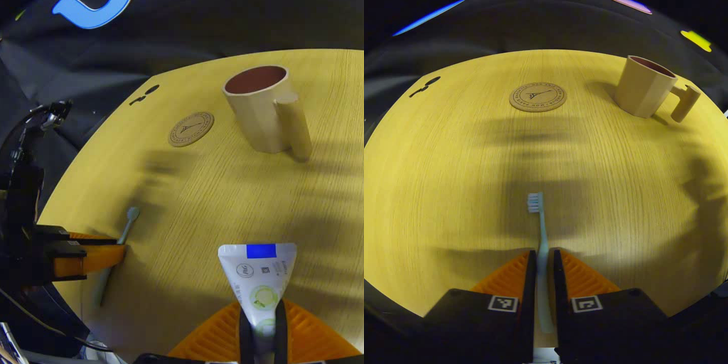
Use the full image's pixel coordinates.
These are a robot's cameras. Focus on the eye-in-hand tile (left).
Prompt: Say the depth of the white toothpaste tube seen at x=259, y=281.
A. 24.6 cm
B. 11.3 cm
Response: B. 11.3 cm

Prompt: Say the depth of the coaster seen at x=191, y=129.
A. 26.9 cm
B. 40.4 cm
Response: B. 40.4 cm

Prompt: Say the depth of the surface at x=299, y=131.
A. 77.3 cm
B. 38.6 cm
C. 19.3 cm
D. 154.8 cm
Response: C. 19.3 cm

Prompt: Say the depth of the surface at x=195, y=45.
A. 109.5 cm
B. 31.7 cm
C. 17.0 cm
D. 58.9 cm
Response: D. 58.9 cm

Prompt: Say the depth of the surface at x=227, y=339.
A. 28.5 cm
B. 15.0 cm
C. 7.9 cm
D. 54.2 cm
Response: C. 7.9 cm

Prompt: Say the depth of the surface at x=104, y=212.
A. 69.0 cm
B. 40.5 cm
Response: B. 40.5 cm

